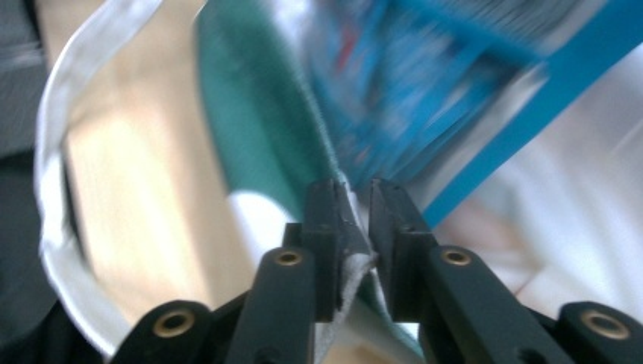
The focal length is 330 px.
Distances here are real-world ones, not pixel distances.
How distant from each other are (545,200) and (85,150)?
33.2 cm

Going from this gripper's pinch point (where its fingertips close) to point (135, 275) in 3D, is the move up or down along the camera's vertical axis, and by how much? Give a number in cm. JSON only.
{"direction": "down", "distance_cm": 4.8}

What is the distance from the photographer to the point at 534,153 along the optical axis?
0.263m

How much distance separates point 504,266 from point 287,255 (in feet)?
0.648

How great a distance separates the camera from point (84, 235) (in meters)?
0.200

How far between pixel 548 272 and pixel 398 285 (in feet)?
0.646

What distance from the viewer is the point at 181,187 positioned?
0.220 metres

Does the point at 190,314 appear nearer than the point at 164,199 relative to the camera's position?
Yes

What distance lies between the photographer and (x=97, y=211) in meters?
0.207

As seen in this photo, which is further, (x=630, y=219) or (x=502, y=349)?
(x=630, y=219)

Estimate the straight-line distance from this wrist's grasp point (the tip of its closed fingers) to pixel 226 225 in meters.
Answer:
0.121

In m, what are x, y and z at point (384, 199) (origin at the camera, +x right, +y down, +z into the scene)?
(0.017, 0.005, 0.089)

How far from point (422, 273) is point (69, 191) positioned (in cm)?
23.7

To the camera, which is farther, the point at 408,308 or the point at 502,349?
the point at 408,308

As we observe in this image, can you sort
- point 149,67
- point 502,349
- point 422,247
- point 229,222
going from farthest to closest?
point 149,67 → point 229,222 → point 422,247 → point 502,349

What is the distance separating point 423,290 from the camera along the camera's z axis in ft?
0.241

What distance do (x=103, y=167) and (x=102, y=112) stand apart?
48 millimetres

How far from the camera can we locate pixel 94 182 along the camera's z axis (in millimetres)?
217

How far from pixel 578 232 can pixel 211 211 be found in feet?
0.838

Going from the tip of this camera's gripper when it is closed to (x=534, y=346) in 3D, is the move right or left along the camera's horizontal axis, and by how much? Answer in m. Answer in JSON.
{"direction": "right", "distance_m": 0.022}

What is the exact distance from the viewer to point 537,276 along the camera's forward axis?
0.215 m

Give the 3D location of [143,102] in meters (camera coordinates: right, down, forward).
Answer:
(-0.136, -0.061, 0.251)

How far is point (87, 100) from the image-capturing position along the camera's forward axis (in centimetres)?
24.5

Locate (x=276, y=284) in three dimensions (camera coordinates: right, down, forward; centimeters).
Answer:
(-0.8, 1.9, 6.1)

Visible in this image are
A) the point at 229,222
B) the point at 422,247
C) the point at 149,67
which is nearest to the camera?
the point at 422,247

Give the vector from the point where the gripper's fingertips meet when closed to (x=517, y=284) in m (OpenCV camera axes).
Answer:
(0.118, 0.060, 0.099)

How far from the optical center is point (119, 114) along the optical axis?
0.244 metres
